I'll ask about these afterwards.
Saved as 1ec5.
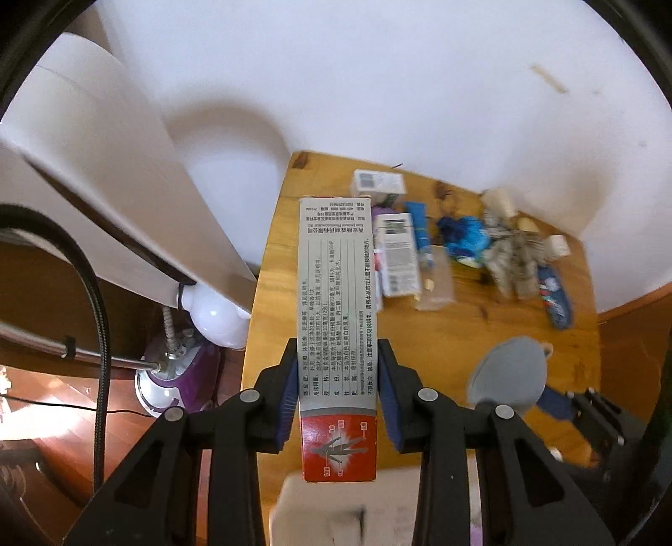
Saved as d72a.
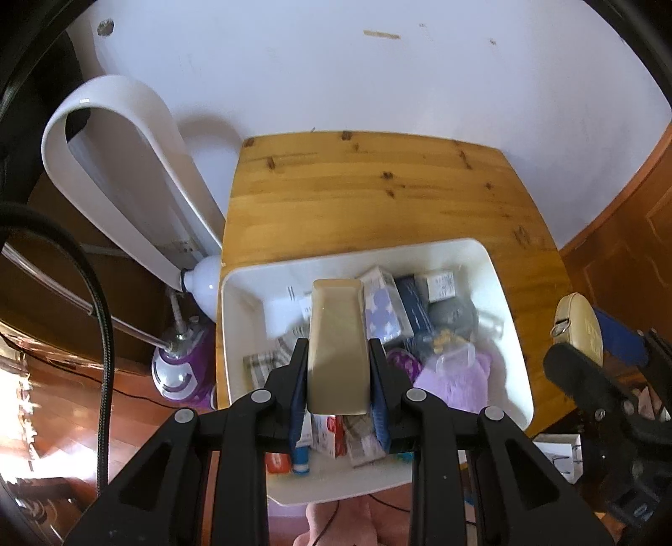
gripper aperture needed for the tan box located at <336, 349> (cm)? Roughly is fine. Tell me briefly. 2 centimetres
